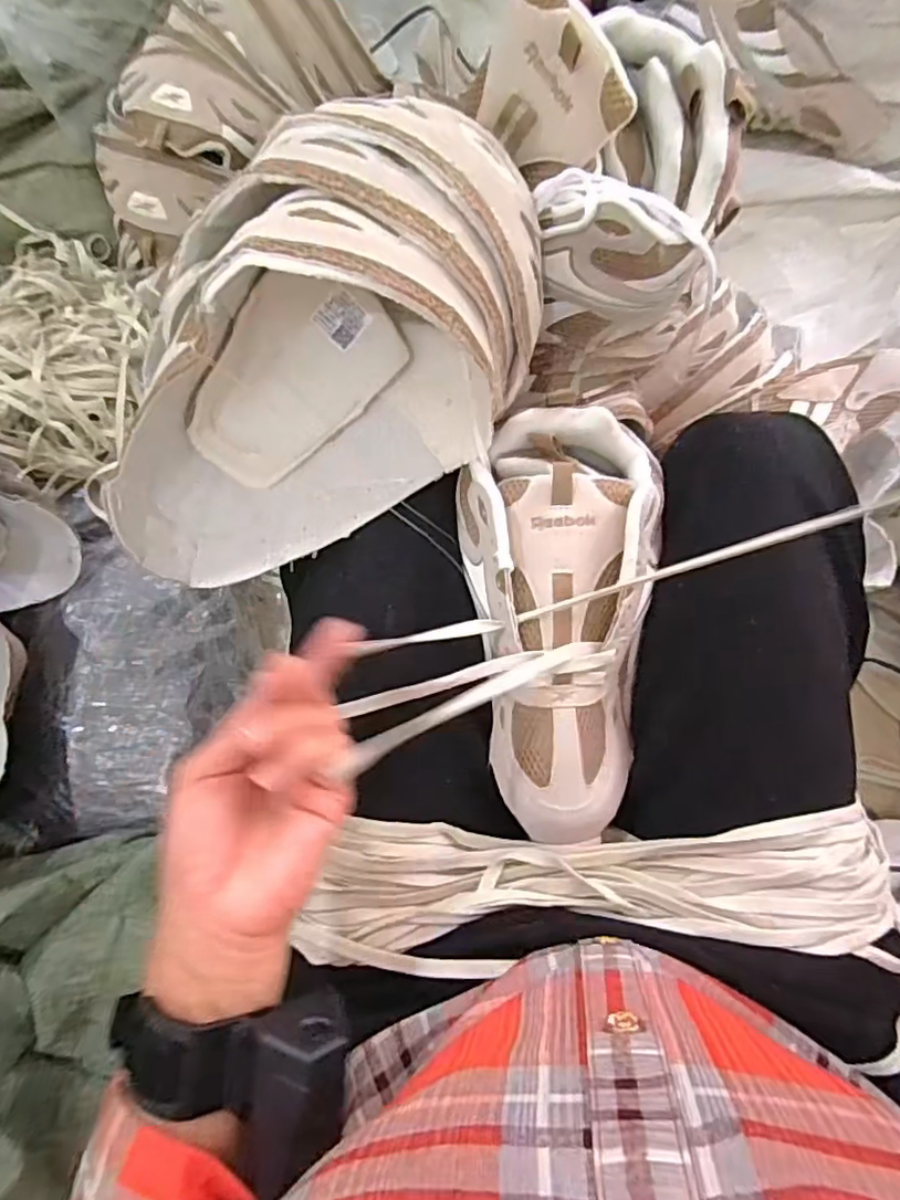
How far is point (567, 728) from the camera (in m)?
0.34
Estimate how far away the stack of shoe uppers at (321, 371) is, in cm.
33.7
